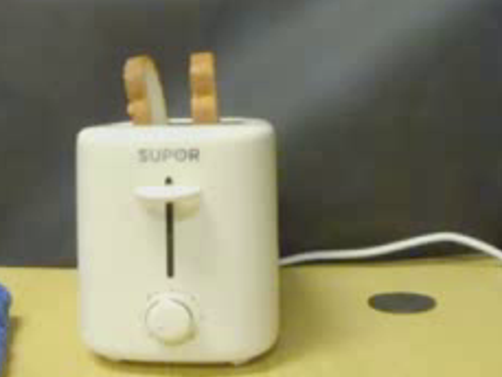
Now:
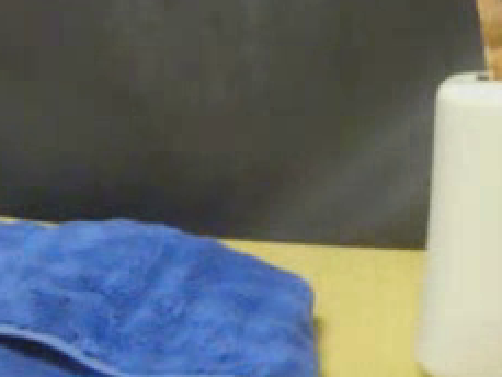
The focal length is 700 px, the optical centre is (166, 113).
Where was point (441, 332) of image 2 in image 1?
[94, 314]
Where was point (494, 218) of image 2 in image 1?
[117, 225]
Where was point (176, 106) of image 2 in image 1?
out of view
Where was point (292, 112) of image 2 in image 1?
[6, 155]
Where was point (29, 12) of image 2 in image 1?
out of view
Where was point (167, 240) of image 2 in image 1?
out of view
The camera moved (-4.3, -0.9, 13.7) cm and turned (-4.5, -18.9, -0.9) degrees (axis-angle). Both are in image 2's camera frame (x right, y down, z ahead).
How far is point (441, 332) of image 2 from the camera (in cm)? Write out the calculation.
Same point in image 1: (94, 314)
Lens distortion: too large to triangulate
Depth by eye ≈ 33.9 cm
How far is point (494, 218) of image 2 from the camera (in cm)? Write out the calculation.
Same point in image 1: (117, 225)
Lens distortion: too large to triangulate
Depth by eye ≈ 32.0 cm
